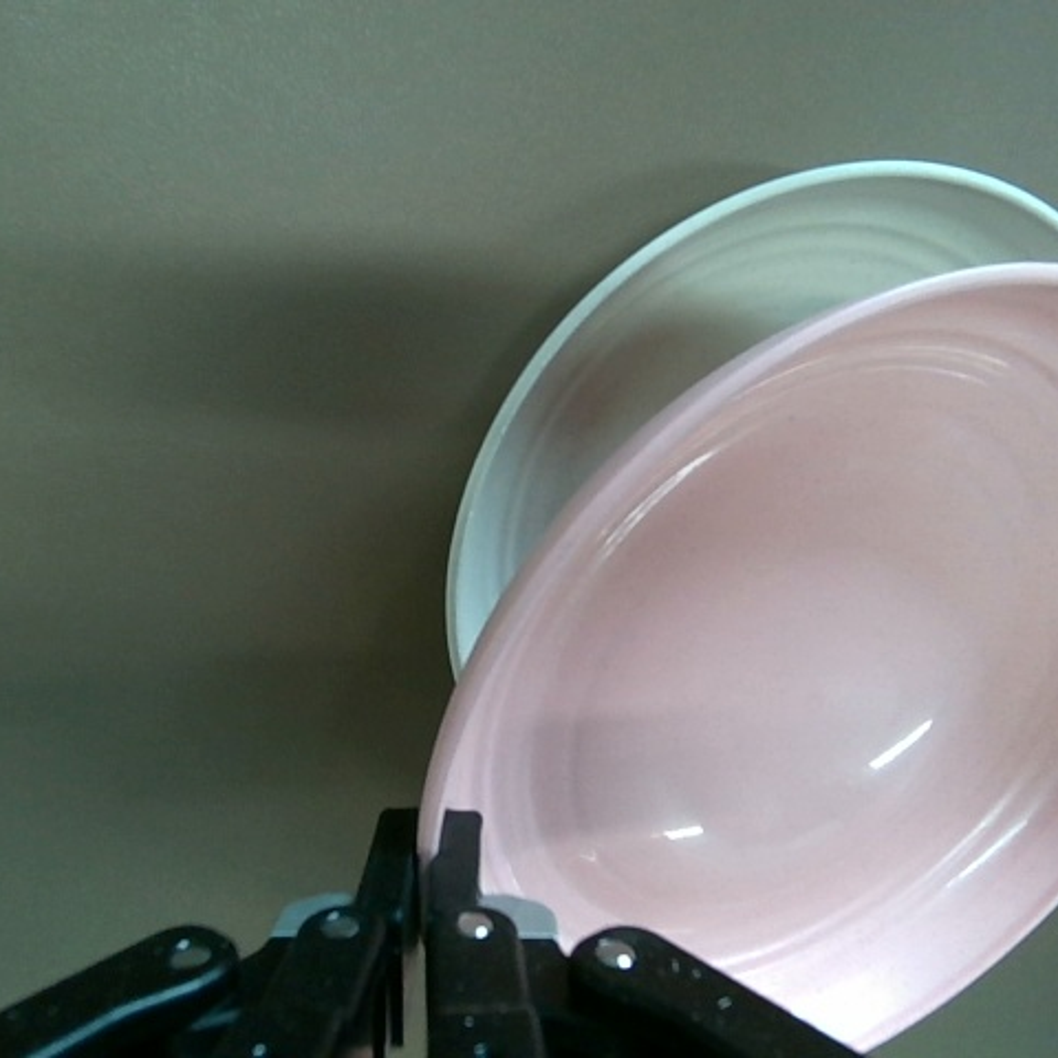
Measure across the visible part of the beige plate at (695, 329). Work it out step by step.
True span ≈ 15.9 cm
Edge pixels: (456, 519), (1001, 180)
Span in the image = √((1001 - 456)² + (519 - 180)²) = 642 px
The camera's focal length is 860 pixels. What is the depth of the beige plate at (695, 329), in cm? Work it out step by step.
Distance from the camera = focal length × true span / span in the image = 860 × 15.9 / 642 = 21.3 cm
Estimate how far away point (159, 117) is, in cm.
17.3
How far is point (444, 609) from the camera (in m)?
0.23
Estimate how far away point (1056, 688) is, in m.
0.18
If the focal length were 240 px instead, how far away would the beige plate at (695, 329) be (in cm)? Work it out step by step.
Distance from the camera = focal length × true span / span in the image = 240 × 15.9 / 642 = 5.9 cm
